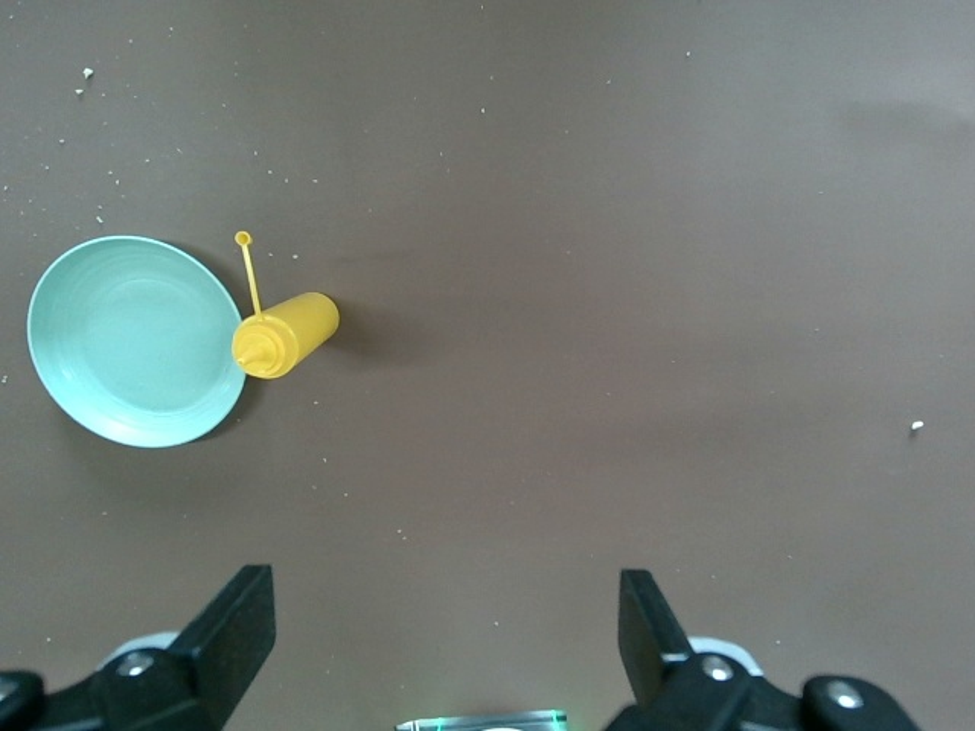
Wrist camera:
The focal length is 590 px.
Please say distance from gripper finger tip until the yellow plastic squeeze bottle. Answer: Roughly 29.8cm.
